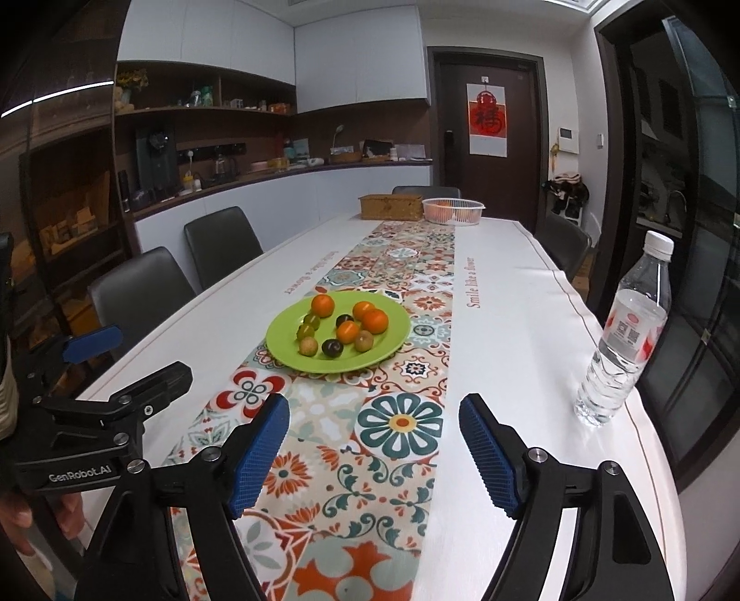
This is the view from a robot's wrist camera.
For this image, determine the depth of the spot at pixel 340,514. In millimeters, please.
About 203 millimeters
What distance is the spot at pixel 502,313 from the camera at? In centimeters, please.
About 46.8 centimeters
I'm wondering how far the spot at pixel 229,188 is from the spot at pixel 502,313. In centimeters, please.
About 137.0 centimeters
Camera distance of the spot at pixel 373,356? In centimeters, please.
About 36.3 centimeters
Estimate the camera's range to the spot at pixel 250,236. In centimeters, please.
About 125.9 centimeters
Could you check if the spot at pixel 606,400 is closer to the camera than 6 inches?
No
